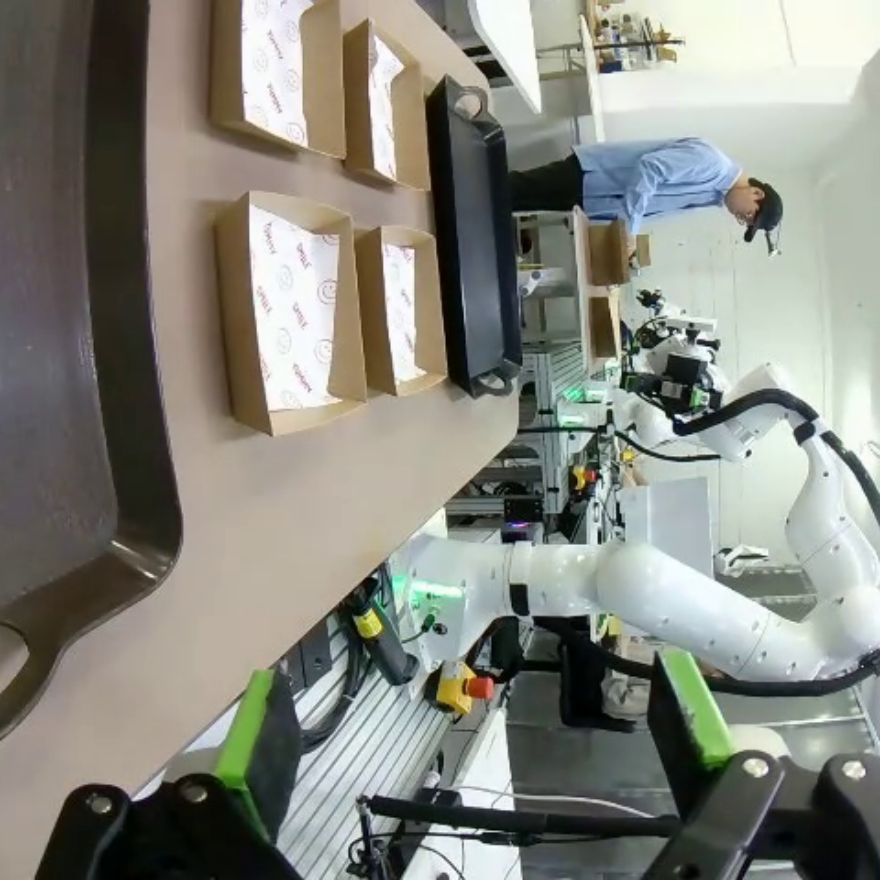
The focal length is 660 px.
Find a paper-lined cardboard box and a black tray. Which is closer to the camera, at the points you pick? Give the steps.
Paper-lined cardboard box: at (384, 303), depth: about 54.3 cm
Black tray: at (481, 209), depth: about 85.6 cm
Depths: 54.3 < 85.6
Closer to the camera: paper-lined cardboard box
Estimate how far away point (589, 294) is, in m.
2.590
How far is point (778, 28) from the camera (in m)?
3.672
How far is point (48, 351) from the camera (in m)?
0.243
